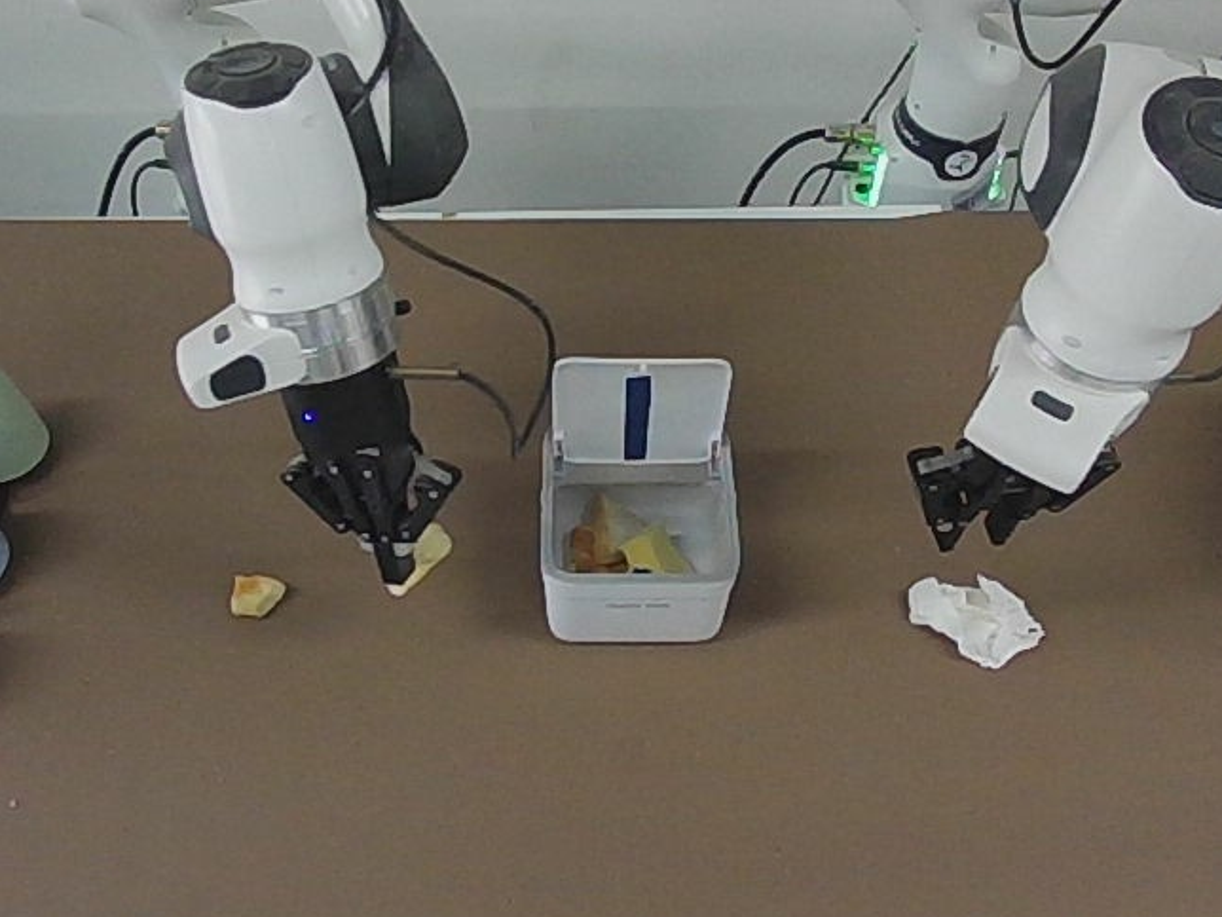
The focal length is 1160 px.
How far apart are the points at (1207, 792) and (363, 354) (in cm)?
71.4
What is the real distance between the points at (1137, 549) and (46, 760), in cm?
91.2
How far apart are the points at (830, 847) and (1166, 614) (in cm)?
36.0
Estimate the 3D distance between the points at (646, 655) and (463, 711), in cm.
15.2
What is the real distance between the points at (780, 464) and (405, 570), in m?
0.41
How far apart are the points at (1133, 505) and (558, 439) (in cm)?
52.1
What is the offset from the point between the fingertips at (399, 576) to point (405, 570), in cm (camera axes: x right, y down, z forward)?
0.7, -0.6, -1.7
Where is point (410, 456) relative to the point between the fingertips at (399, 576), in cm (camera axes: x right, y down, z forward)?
2.1, -8.5, -7.9
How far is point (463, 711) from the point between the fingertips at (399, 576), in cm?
16.2
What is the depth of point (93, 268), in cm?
118.9
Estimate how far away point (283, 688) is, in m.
0.93
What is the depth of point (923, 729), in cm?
91.7
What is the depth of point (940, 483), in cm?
72.1
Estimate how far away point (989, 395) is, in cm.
61.2
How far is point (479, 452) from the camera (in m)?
1.06
